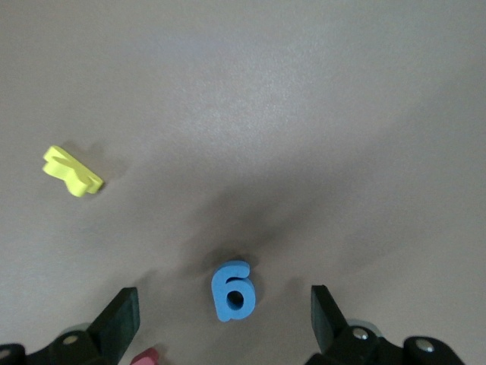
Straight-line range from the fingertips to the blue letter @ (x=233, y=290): 0.5 cm.
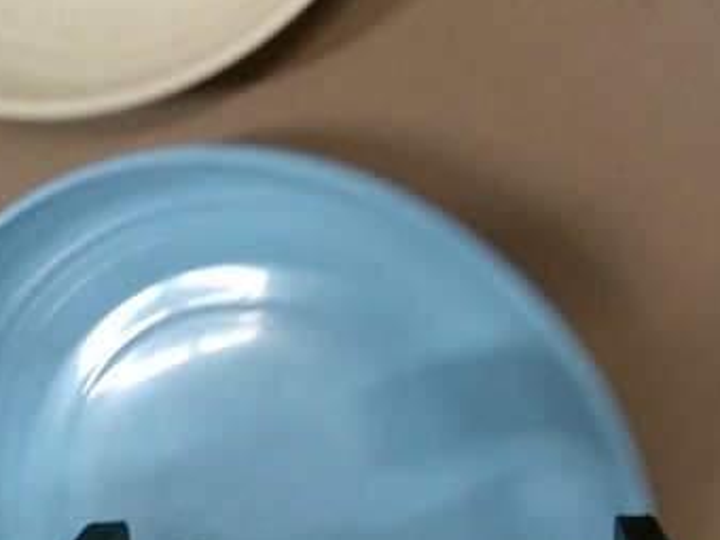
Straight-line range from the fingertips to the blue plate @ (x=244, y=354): 6.7 cm.
